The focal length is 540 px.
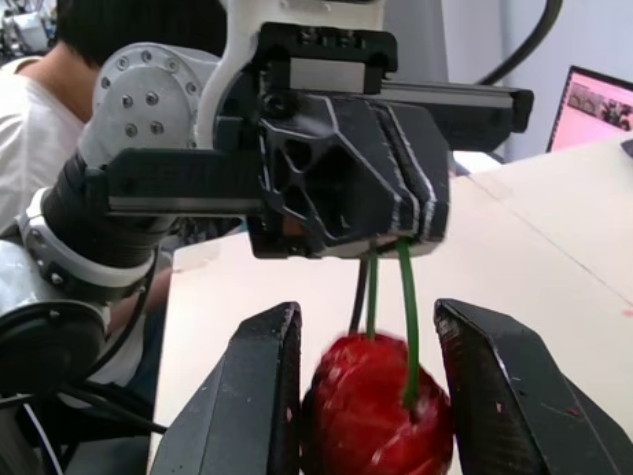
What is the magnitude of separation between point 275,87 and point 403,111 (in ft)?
0.158

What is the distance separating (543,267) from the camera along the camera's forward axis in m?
0.480

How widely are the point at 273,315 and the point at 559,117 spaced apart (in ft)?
3.490

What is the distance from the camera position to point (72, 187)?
257mm

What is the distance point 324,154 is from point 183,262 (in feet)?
2.038

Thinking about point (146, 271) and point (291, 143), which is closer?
point (291, 143)

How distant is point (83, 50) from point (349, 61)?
691mm

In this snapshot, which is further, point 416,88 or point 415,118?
point 416,88

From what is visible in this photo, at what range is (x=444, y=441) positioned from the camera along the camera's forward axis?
0.082 meters

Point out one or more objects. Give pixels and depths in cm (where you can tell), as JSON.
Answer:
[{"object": "cherry", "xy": [374, 426], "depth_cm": 8.1}, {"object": "stem", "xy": [411, 316]}]

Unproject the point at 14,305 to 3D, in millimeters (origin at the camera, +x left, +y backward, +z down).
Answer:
(147, -261, 33)

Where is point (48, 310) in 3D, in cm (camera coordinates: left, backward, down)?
(13.3, -26.7, 3.7)

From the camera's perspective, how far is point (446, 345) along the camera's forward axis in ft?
0.275

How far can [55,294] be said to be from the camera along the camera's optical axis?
27.2 centimetres

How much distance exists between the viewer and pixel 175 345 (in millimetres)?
509

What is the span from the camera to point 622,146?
0.651 m

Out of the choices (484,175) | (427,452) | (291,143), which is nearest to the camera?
(427,452)

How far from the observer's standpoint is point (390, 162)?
7.8 cm
